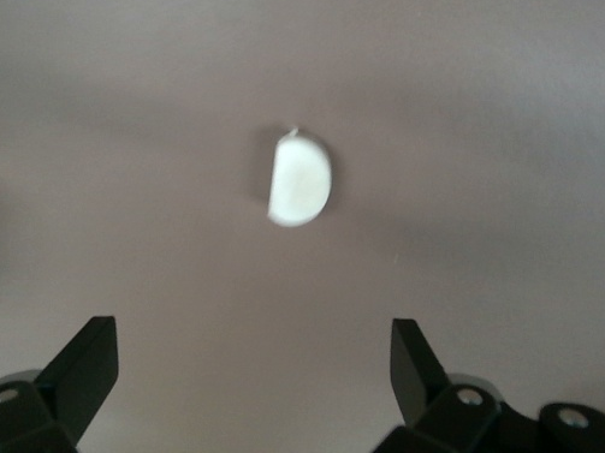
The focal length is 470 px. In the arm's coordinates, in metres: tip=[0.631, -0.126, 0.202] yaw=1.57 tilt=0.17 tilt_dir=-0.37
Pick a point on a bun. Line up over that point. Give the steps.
Bun: pixel (296, 178)
Going straight down, the gripper lands at: (282, 198)
Error right in the image ≈ 0.010 m
Error up in the image ≈ 0.015 m
Image right, in the arm's axes = (cos(yaw), sin(yaw)) = (cos(1.57), sin(1.57)) = (0.001, 1.000)
Image up, in the arm's axes = (-sin(yaw), cos(yaw)) = (-1.000, 0.001)
Move = error right · image right + error up · image up = 0.010 · (0.001, 1.000) + 0.015 · (-1.000, 0.001) = (-0.015, 0.010) m
Goal = tip + move = (0.631, -0.126) + (-0.015, 0.010) = (0.616, -0.116) m
Length of the move = √((-0.015)² + 0.010²) = 0.018 m
Lined up to begin with (within 0.02 m)? 0.018 < 0.02, so yes
